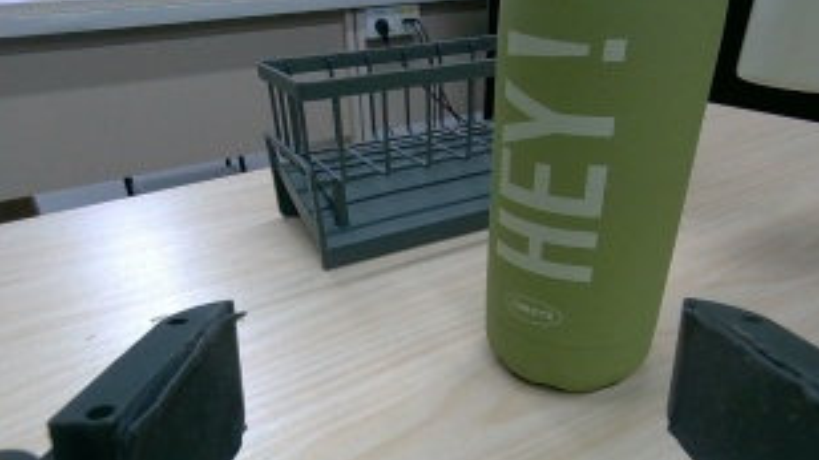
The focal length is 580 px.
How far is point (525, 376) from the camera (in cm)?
23.8
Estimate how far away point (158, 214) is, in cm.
42.4
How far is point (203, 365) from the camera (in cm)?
8.4
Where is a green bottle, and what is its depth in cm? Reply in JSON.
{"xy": [610, 33], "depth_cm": 16.2}
